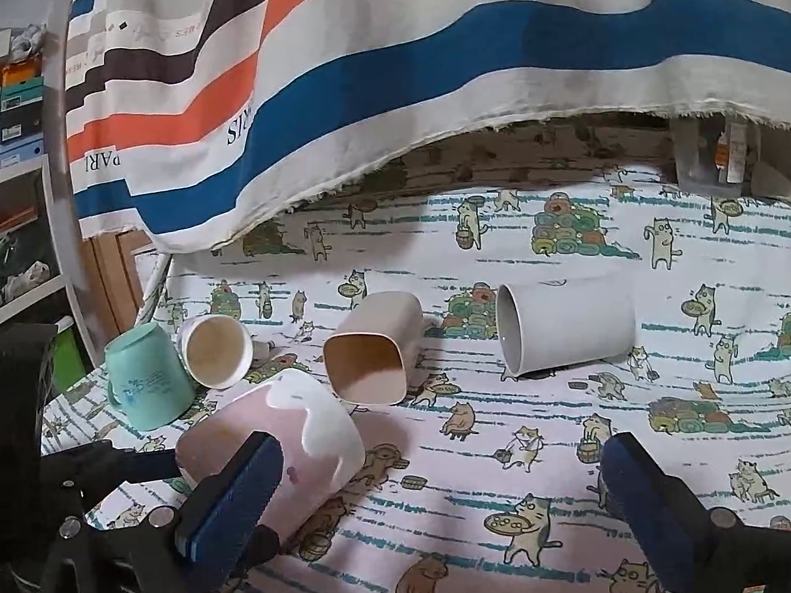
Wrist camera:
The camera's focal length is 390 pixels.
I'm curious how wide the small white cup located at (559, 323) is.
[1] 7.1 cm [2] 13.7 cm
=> 1
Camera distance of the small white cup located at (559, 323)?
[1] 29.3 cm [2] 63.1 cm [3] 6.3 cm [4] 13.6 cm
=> 1
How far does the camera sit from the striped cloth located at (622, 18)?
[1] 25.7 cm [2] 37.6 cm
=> 1
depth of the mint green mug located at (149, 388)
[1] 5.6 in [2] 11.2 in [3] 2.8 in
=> 2
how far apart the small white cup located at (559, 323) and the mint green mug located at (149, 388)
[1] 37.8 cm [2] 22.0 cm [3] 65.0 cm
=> 1
